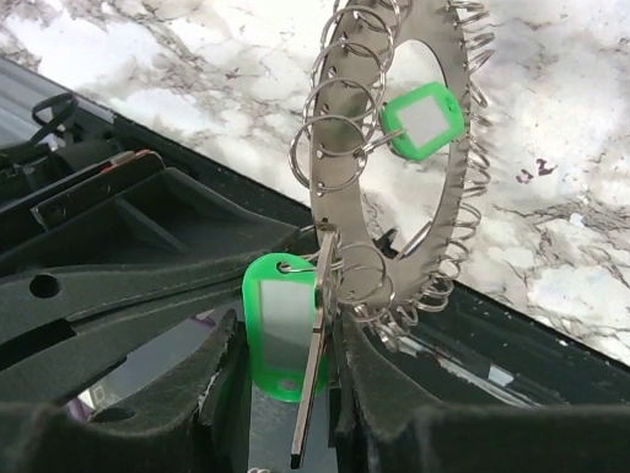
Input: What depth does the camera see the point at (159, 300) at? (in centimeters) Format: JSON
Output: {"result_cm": 15.3}
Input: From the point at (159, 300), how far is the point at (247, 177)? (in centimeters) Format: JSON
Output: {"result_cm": 24.9}
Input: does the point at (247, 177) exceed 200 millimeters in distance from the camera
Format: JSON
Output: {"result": true}
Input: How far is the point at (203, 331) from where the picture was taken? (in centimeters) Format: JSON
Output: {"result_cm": 53.0}
